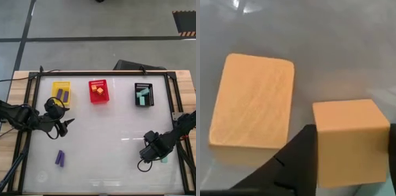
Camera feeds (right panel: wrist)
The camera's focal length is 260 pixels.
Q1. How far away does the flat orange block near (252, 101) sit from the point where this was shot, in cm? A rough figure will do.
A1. Around 11 cm.

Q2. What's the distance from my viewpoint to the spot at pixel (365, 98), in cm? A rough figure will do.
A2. Around 13 cm.

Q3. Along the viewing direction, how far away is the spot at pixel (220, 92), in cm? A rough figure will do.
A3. Around 11 cm.

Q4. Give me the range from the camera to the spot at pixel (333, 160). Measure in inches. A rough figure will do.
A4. Around 4 in.

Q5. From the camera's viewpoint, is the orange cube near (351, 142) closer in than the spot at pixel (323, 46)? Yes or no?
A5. Yes.

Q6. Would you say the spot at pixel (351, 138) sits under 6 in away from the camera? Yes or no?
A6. Yes.

